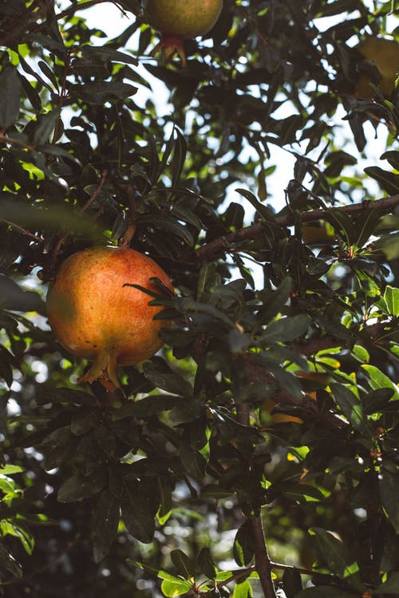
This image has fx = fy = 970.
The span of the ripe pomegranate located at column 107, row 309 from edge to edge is 3.9 inches.
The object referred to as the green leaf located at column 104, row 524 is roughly 2.1 inches long.
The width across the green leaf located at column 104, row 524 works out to 0.7 inches.
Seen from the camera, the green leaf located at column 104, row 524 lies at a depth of 28.8 inches.
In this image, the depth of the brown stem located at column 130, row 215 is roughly 29.5 inches.
